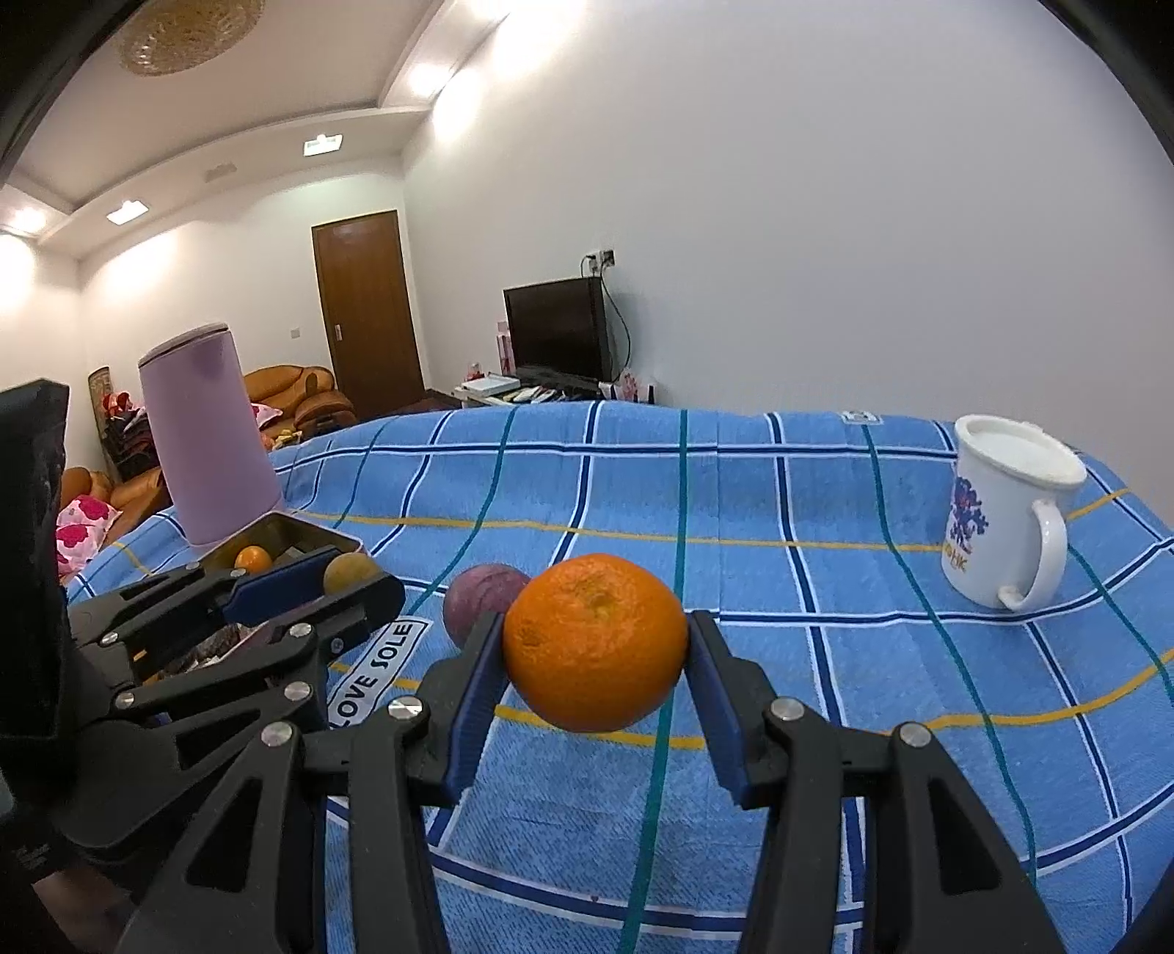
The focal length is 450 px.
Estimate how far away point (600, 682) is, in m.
0.093
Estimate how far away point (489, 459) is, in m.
0.387
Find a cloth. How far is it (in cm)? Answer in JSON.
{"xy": [764, 518], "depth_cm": 31.1}
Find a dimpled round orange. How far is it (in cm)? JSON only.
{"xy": [596, 637], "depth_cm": 9.7}
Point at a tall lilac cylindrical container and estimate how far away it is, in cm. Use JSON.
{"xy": [218, 472], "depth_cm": 34.2}
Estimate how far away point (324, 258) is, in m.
3.266
